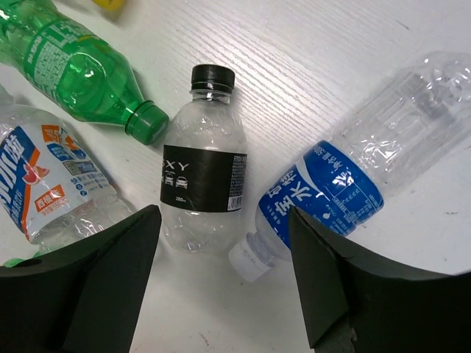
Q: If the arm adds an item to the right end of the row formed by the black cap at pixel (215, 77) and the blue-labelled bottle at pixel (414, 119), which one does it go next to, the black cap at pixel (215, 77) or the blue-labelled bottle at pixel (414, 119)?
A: the blue-labelled bottle
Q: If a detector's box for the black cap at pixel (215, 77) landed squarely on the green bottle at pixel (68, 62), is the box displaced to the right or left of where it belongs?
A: left
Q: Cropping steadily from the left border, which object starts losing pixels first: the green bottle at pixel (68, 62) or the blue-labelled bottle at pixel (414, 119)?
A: the green bottle
